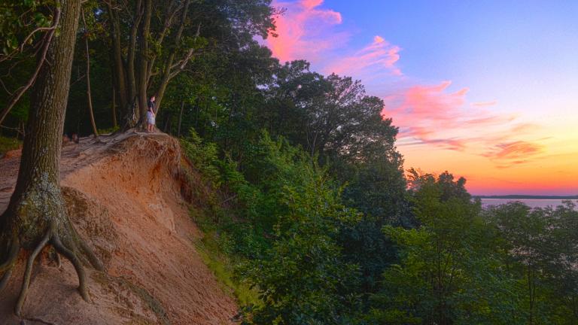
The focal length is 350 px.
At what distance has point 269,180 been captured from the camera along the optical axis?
813 inches

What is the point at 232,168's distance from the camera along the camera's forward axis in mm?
20172

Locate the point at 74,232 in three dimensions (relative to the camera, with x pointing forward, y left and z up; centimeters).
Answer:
(576, 355, -117)

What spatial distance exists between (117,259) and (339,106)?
28751mm

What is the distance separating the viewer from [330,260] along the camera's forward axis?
546 cm

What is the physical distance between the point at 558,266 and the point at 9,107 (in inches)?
437

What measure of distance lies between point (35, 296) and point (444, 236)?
958 centimetres

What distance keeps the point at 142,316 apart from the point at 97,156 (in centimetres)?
720

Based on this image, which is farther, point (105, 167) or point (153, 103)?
point (153, 103)

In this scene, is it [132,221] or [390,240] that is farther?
[390,240]

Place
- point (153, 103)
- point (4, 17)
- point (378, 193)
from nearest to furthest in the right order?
1. point (4, 17)
2. point (153, 103)
3. point (378, 193)

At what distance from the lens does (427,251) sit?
10.5 m

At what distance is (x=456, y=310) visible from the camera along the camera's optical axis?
8.98 m

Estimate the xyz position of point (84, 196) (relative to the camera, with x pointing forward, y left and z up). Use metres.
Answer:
(7.25, 4.26, -0.71)

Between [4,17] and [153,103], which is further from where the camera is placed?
[153,103]

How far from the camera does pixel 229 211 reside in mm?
18656

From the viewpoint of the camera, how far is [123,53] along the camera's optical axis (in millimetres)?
18312

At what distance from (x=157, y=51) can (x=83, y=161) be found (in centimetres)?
539

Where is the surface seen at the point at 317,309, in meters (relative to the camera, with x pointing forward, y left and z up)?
(4.80, -0.40, -2.03)

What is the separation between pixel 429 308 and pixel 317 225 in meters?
5.71

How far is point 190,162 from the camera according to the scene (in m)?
18.2

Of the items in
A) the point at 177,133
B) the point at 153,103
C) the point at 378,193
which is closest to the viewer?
the point at 153,103

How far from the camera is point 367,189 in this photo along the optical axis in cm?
2122
